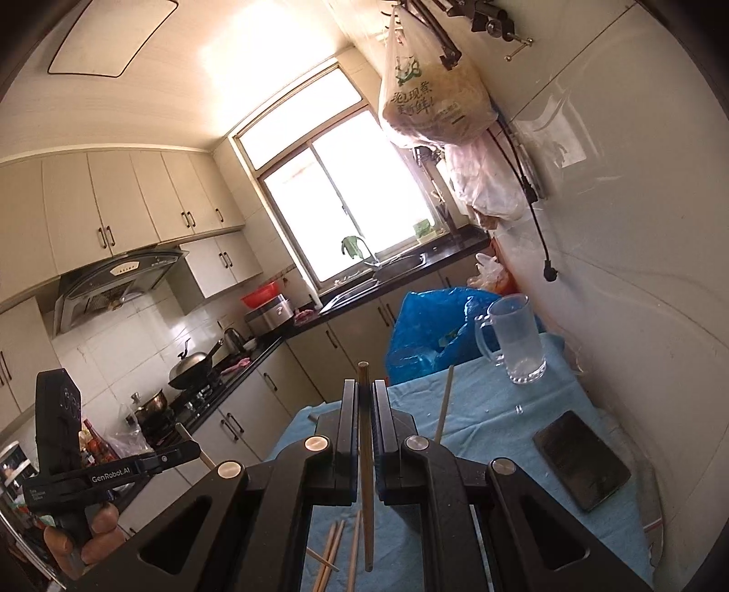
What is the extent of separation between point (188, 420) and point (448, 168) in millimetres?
1416

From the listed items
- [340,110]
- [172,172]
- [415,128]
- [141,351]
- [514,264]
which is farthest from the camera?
[340,110]

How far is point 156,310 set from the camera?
1544mm

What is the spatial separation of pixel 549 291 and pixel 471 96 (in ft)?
1.936

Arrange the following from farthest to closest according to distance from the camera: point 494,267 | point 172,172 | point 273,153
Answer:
point 273,153 > point 172,172 > point 494,267

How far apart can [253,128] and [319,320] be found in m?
1.878

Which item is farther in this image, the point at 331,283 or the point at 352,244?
the point at 331,283

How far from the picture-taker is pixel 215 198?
6.315 ft

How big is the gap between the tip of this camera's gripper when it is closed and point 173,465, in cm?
18.7

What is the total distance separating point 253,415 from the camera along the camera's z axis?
135.7cm

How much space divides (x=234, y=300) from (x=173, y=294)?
61.6 cm

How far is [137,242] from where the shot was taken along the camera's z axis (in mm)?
1183

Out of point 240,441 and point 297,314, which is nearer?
point 240,441

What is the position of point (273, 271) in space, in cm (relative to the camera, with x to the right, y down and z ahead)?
(-73.6, -38.0, 230.6)

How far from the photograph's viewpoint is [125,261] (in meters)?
1.015

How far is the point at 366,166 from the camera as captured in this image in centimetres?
192.5

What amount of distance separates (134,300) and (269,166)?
153.6cm

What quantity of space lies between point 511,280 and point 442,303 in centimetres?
56.6

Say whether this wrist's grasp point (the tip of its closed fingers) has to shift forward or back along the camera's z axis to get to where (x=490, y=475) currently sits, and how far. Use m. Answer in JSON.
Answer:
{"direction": "back", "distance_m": 0.067}

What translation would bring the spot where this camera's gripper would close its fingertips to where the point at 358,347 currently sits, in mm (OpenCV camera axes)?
(-6, 161, 1613)

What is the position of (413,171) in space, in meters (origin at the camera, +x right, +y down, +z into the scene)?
(0.385, -1.029, 1.786)

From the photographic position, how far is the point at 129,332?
1296 millimetres

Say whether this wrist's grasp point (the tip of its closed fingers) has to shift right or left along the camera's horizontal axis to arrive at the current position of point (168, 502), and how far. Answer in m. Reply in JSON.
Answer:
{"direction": "left", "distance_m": 0.750}

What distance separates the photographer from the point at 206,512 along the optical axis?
52mm

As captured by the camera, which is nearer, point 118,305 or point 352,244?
point 118,305

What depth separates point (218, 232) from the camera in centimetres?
191.4

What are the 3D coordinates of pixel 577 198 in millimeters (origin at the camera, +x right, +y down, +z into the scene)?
(355, -190, 321)
